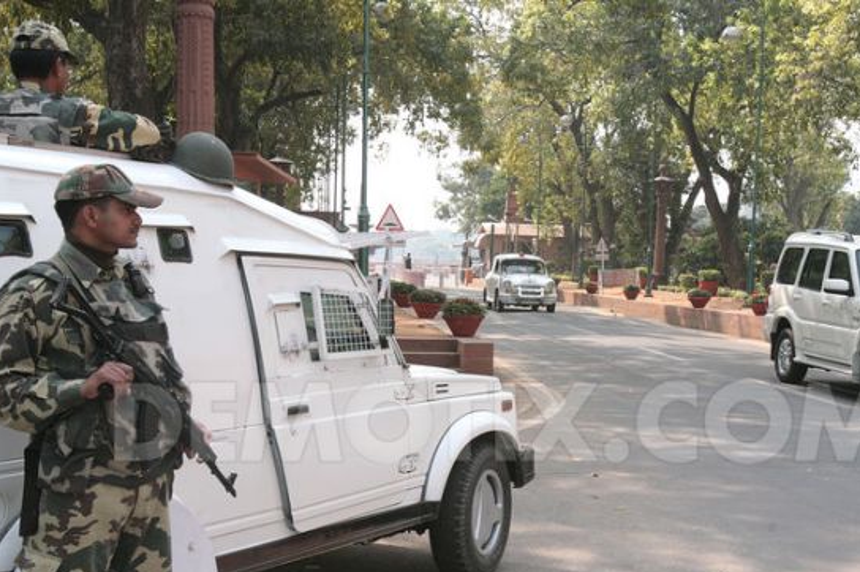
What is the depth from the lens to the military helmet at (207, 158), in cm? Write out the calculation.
Edges: (171, 158), (233, 158)
True span across the line of sight ~ 23.4 cm
Apparent span = 233 - 171 = 62 px
Focal length ~ 1180 px
Depth = focal length * true span / apparent span = 1180 * 23.4 / 62 = 445.4 cm
